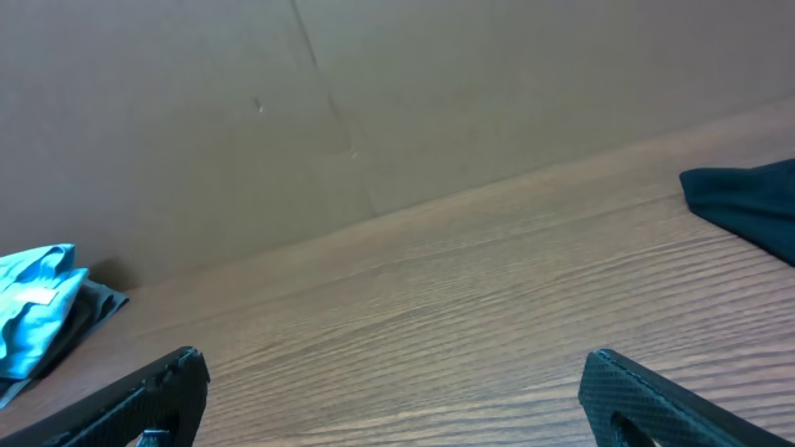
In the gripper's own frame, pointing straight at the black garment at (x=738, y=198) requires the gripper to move down.
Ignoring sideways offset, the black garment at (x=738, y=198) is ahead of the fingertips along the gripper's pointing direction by 27.2cm.
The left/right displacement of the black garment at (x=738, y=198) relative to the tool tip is 31.4cm to the right.
